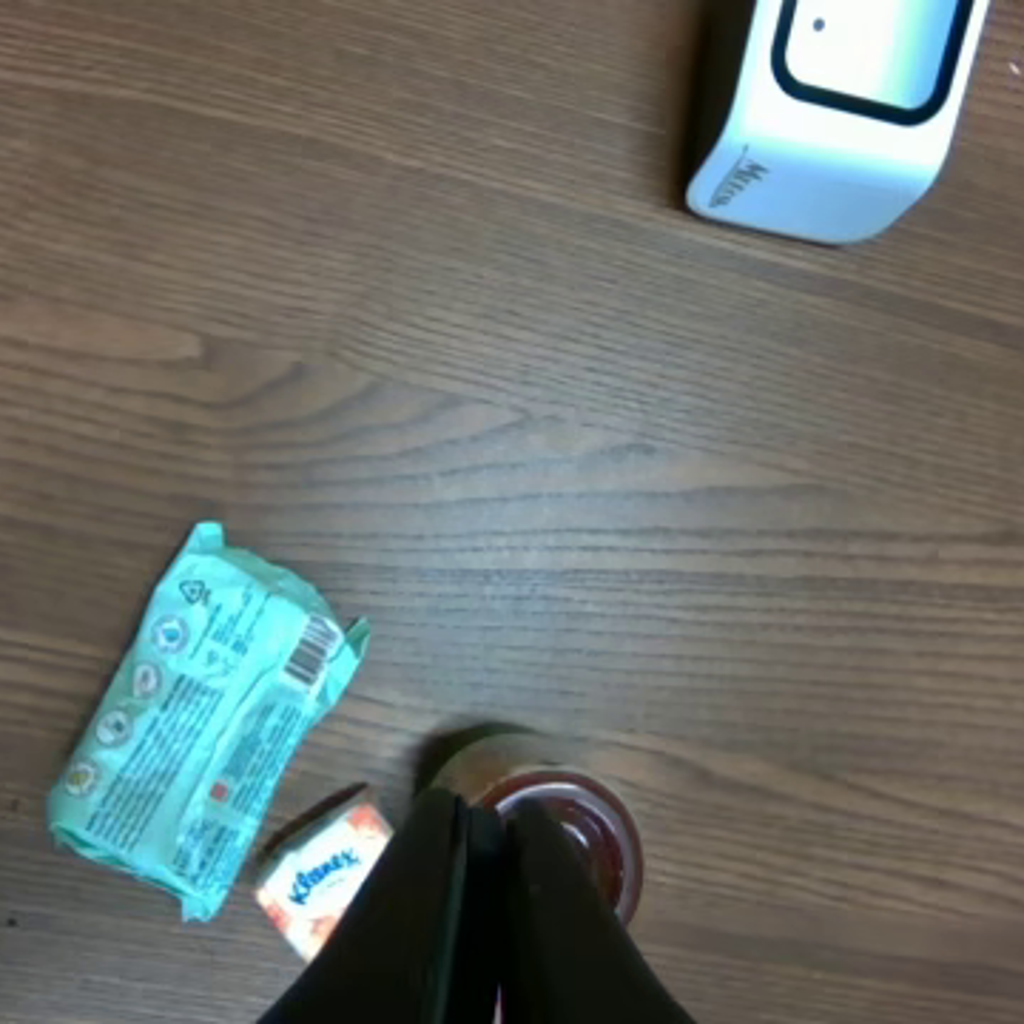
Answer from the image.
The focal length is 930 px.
est. length of the blue-green plastic tissue pack @ (240, 664): 0.115 metres.
gripper opening for the blue-green plastic tissue pack @ (240, 664): 0.067 metres.
the blue-green plastic tissue pack @ (240, 664) distance to camera: 0.332 metres.
